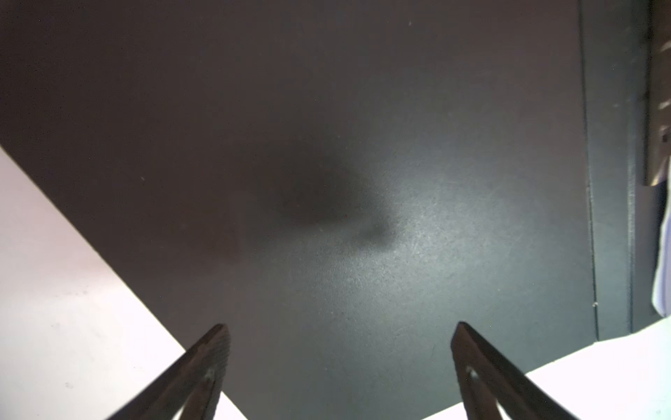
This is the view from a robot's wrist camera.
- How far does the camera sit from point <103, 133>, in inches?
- About 3.7 in from the camera.
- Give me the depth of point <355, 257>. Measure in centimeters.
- I'd say 12.4 cm.
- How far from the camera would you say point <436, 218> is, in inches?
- The depth is 4.8 in.
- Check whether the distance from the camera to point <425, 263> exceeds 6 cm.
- yes
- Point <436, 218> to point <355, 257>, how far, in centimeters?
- Roughly 4.6 cm.
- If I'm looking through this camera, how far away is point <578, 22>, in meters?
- Close to 0.101 m.
